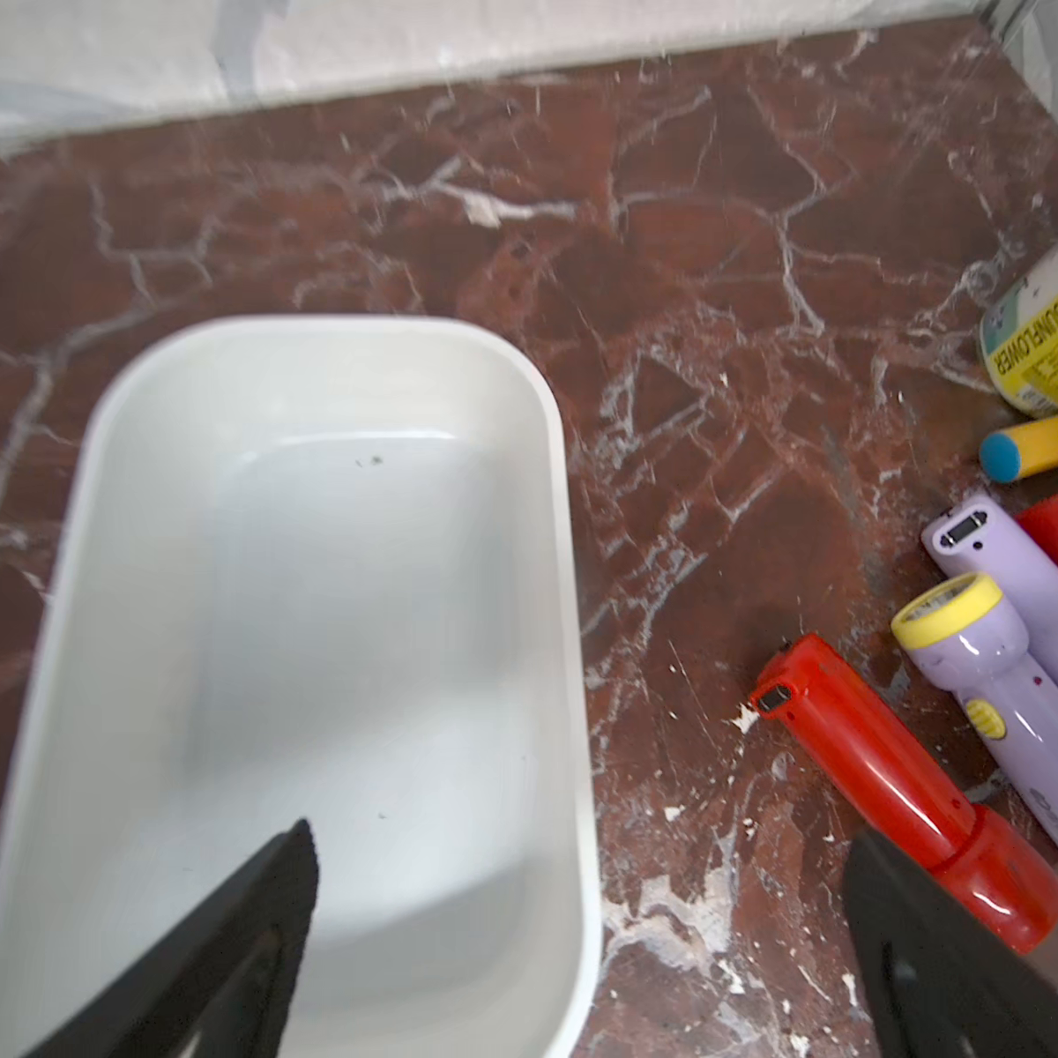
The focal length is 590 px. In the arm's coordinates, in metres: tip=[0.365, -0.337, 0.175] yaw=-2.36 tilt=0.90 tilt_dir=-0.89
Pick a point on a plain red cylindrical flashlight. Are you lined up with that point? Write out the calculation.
Plain red cylindrical flashlight: pixel (813, 692)
Where the gripper would land if lowered straight down: (528, 830)
Gap right in the picture ~ 0.112 m
Gap up in the picture ~ 0.047 m
Picture right, in the arm's axes = (cos(yaw), sin(yaw)) = (cos(-2.36), sin(-2.36)) = (-0.710, -0.704)
Picture up, in the arm's axes = (-sin(yaw), cos(yaw)) = (0.704, -0.710)
Move = gap right * picture right + gap up * picture up = 0.112 * (-0.710, -0.704) + 0.047 * (0.704, -0.710) = (-0.046, -0.112) m
Goal = tip + move = (0.365, -0.337) + (-0.046, -0.112) = (0.319, -0.449) m
Distance to move = sqrt((-0.046)**2 + (-0.112)**2) = 0.121 m
Lined up (within 0.02 m)? 0.121 >= 0.02, so no
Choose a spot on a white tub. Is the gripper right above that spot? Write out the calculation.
White tub: pixel (313, 644)
Where the gripper would land if lowered straight down: (528, 830)
Gap right in the picture ~ -0.094 m
Gap up in the picture ~ 0.068 m
Picture right, in the arm's axes = (cos(yaw), sin(yaw)) = (cos(-2.36), sin(-2.36)) = (-0.710, -0.704)
Picture up, in the arm's axes = (-sin(yaw), cos(yaw)) = (0.704, -0.710)
Move = gap right * picture right + gap up * picture up = -0.094 * (-0.710, -0.704) + 0.068 * (0.704, -0.710) = (0.115, 0.018) m
Goal = tip + move = (0.365, -0.337) + (0.115, 0.018) = (0.480, -0.319) m
Distance to move = sqrt(0.115**2 + 0.018**2) = 0.116 m
Lined up (within 0.02 m)? 0.116 >= 0.02, so no
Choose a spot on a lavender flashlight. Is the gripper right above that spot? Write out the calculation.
Lavender flashlight: pixel (960, 629)
Where the gripper would land if lowered straight down: (528, 830)
Gap right in the picture ~ 0.176 m
Gap up in the picture ~ 0.071 m
Picture right, in the arm's axes = (cos(yaw), sin(yaw)) = (cos(-2.36), sin(-2.36)) = (-0.710, -0.704)
Picture up, in the arm's axes = (-sin(yaw), cos(yaw)) = (0.704, -0.710)
Move = gap right * picture right + gap up * picture up = 0.176 * (-0.710, -0.704) + 0.071 * (0.704, -0.710) = (-0.075, -0.174) m
Goal = tip + move = (0.365, -0.337) + (-0.075, -0.174) = (0.290, -0.511) m
Distance to move = sqrt((-0.075)**2 + (-0.174)**2) = 0.189 m
Lined up (within 0.02 m)? 0.189 >= 0.02, so no
